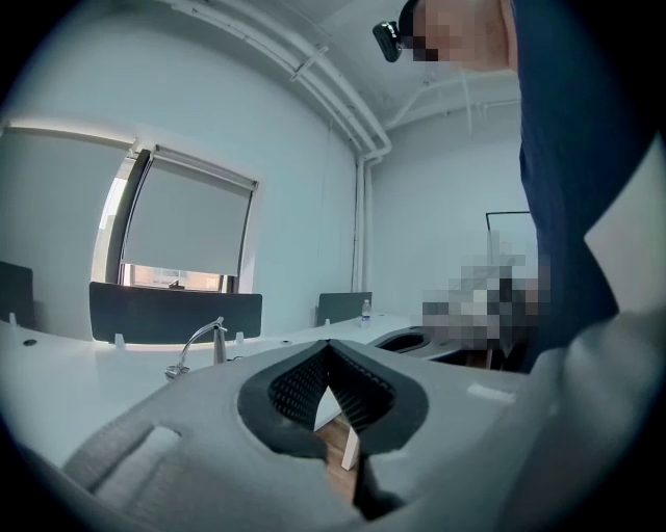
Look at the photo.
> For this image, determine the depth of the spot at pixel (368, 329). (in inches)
44.3 in
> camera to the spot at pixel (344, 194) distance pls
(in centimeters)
165.7 cm
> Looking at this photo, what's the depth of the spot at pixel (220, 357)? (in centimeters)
29.6 cm
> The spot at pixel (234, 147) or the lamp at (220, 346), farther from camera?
the spot at pixel (234, 147)
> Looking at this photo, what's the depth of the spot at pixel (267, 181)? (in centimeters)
95.6 cm
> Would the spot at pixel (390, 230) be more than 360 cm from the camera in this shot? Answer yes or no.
no
